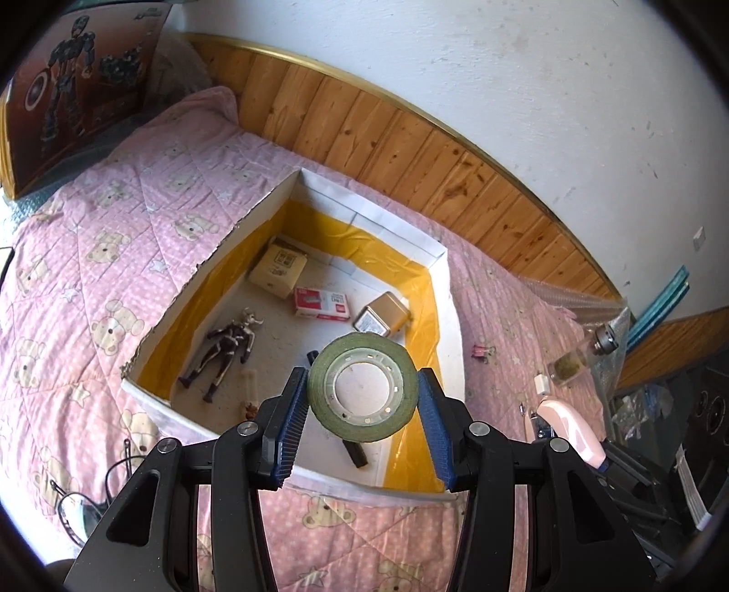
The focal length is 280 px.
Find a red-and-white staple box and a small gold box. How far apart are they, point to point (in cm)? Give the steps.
Red-and-white staple box: pixel (321, 303), depth ≈ 34.2 cm
Small gold box: pixel (383, 317), depth ≈ 33.5 cm
Offset across the image ≈ 7.6 cm
Depth offset = 34.2 - 33.5 = 0.7 cm
Total distance = sqrt(offset across the image^2 + depth offset^2) = sqrt(7.6^2 + 0.7^2) = 7.6 cm
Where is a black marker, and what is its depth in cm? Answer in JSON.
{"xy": [353, 451], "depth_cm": 25.2}
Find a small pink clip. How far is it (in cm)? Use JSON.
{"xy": [482, 351], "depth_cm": 45.4}
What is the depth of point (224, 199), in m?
0.40
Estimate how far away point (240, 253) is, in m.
0.26
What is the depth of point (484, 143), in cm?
53.3
